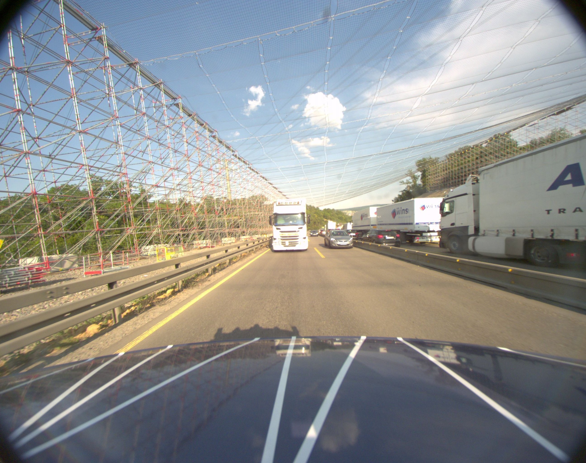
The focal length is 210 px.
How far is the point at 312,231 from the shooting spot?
49349 mm

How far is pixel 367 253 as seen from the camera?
1317 cm

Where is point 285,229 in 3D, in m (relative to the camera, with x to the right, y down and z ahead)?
(-0.57, -0.30, 13.89)

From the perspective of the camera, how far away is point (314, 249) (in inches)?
650

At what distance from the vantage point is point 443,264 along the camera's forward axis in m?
6.90

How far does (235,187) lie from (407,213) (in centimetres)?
2760

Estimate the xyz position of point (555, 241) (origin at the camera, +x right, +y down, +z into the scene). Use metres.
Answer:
(8.33, 0.25, 6.56)

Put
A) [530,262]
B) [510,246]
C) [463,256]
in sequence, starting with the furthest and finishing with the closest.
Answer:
[463,256], [510,246], [530,262]

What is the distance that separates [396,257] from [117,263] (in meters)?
16.5

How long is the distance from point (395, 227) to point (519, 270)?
11562 millimetres

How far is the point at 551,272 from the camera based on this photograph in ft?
22.2

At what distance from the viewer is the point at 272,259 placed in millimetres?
11960

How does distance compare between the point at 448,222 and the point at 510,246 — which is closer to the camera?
the point at 510,246

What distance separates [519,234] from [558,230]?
112cm

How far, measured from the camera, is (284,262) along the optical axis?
1072 centimetres

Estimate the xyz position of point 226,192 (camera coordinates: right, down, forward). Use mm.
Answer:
(-10836, -6506, 32774)

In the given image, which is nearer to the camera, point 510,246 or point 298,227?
point 510,246

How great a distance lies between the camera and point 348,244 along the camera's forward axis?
16.2 metres

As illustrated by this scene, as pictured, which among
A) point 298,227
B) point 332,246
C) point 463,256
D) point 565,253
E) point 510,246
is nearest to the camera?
point 565,253

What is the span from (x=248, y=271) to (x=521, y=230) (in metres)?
10.5

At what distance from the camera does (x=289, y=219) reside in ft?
52.6

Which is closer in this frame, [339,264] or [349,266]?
[349,266]

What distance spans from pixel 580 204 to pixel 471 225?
3.79 meters
